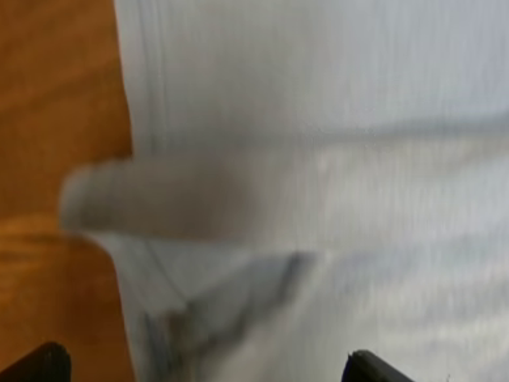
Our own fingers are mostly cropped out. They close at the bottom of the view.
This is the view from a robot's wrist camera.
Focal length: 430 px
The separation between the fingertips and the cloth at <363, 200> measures 3.5 in.
